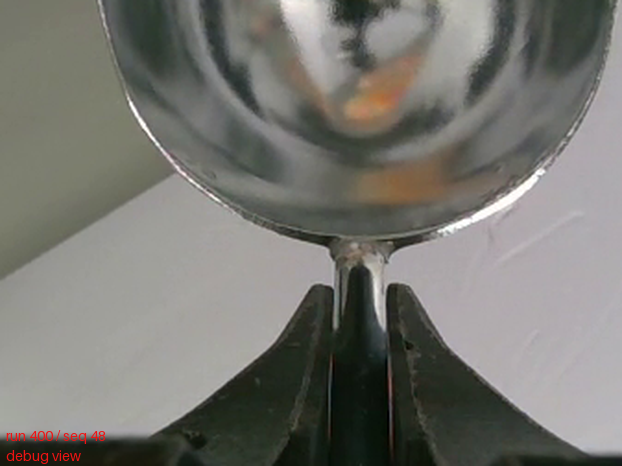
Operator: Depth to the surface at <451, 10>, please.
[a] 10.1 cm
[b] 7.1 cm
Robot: [a]
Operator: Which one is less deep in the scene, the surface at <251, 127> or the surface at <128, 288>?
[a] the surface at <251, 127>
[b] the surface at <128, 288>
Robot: [a]
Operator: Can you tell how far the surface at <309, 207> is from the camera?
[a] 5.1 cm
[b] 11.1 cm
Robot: [b]
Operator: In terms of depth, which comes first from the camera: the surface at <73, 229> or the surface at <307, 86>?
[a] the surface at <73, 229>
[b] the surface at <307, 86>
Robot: [b]
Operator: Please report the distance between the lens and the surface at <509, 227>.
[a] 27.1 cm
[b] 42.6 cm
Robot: [b]
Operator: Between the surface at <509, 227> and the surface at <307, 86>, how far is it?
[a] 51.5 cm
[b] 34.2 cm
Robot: [b]
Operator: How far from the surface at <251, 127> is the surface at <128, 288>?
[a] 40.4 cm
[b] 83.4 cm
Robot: [a]
